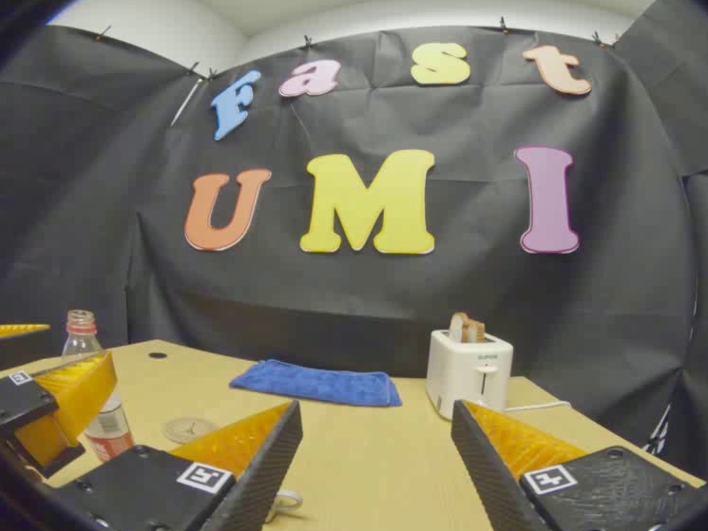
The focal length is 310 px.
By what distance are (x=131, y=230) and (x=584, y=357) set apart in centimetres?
151.0

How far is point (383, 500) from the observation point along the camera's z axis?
246mm

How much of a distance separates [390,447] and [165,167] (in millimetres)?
1277

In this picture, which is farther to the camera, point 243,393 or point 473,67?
point 473,67

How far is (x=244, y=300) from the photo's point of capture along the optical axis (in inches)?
32.10

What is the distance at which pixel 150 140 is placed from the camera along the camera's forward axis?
0.944 metres

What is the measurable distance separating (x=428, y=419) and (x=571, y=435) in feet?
0.880

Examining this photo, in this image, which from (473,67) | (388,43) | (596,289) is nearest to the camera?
(596,289)

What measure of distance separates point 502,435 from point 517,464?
0.023m

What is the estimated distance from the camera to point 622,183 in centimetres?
51.2

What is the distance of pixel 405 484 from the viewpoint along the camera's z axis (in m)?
0.278

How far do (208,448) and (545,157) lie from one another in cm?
81.8

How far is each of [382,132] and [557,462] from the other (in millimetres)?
874

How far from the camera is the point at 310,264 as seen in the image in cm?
78.8

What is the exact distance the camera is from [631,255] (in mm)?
505

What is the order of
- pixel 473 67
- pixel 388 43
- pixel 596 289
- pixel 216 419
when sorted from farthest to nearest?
pixel 388 43
pixel 473 67
pixel 596 289
pixel 216 419

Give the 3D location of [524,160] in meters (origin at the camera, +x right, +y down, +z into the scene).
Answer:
(0.405, -0.295, 0.607)

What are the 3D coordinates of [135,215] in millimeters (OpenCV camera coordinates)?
(-844, -220, 920)

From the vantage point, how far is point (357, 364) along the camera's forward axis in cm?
74.0

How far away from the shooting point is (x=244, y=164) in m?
0.907

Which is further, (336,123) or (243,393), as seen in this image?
(336,123)

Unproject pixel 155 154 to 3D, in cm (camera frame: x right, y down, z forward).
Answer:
(-83.8, -52.0, 97.6)
